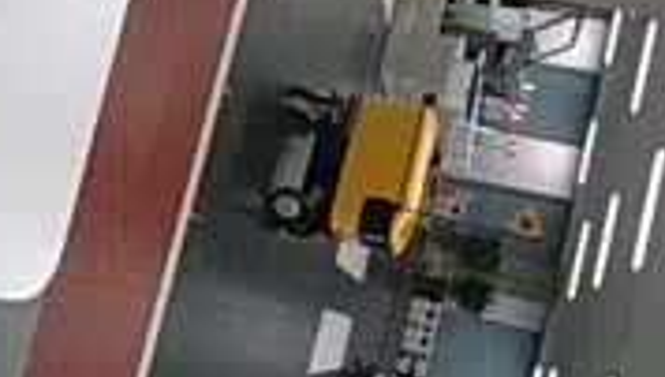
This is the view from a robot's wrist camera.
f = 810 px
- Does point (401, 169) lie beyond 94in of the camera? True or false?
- true
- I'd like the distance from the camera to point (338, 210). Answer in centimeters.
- 410.6cm
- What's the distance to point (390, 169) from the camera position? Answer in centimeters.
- 410.5cm
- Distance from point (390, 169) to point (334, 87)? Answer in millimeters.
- 1283mm
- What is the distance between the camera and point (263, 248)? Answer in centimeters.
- 439.2cm
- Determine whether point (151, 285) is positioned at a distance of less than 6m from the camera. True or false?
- true
